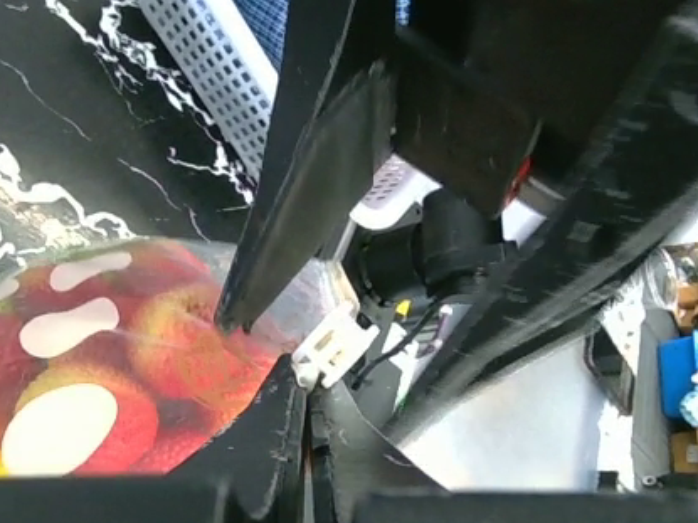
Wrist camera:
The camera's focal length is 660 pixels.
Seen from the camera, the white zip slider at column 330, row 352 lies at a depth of 14 cm.
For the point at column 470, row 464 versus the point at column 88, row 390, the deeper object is the point at column 470, row 464.
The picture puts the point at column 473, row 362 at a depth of 15 cm.
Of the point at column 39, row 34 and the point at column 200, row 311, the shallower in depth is the point at column 200, row 311.
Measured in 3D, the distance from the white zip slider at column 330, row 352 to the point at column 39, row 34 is 37 cm.
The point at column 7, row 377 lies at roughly 19 cm from the camera.
